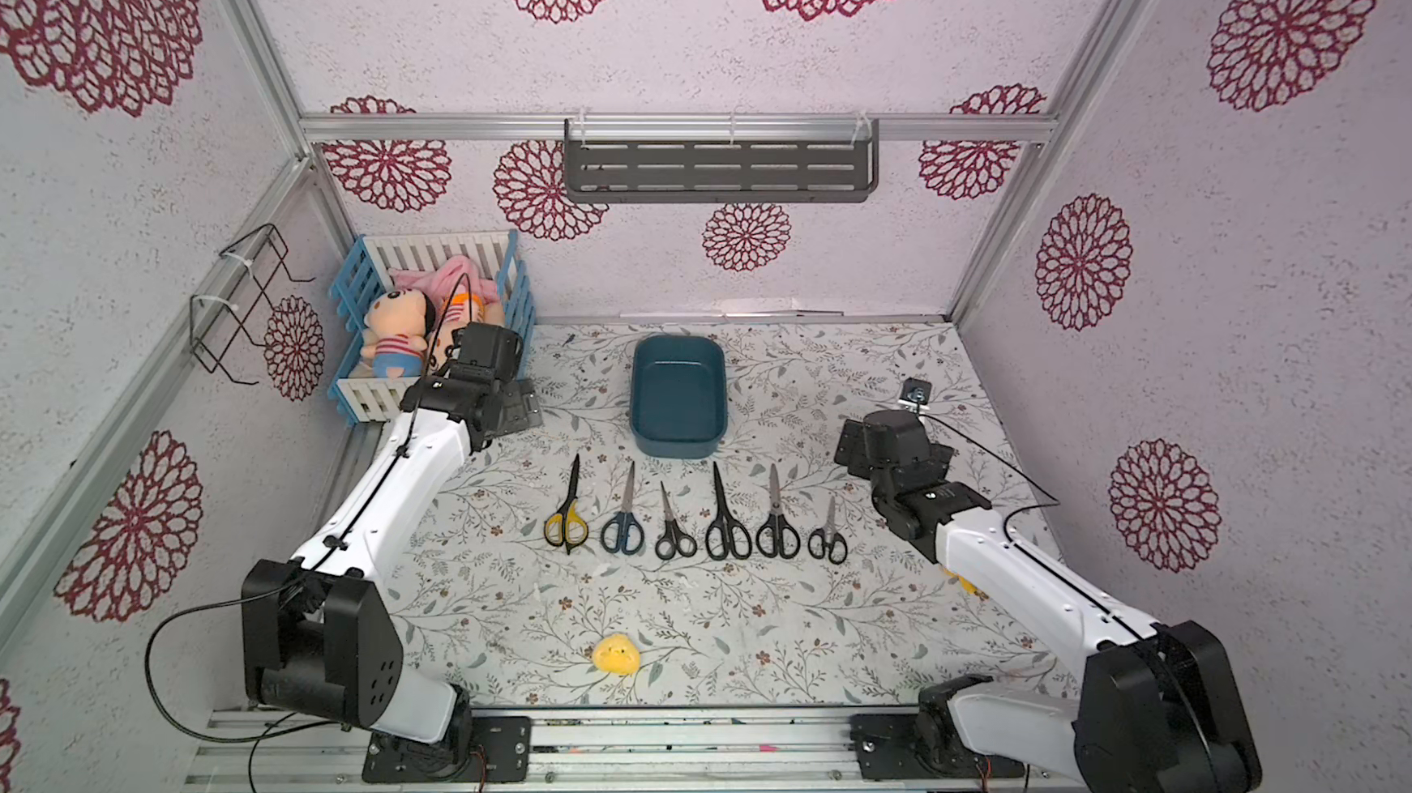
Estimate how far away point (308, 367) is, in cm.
101.5
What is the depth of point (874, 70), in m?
0.92
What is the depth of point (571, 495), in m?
0.98
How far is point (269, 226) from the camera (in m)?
0.85
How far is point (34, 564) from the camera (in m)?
0.52
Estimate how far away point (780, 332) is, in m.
1.23
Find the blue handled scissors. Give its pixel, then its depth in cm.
(623, 532), 94.7 cm
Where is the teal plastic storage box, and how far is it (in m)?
(678, 385), 1.122 m
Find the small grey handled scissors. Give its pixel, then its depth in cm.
(686, 545), 93.1 cm
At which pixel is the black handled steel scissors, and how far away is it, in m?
(776, 535), 0.937 m
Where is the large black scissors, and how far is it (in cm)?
(728, 537), 93.5 cm
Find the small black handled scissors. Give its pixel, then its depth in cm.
(823, 541), 93.5 cm
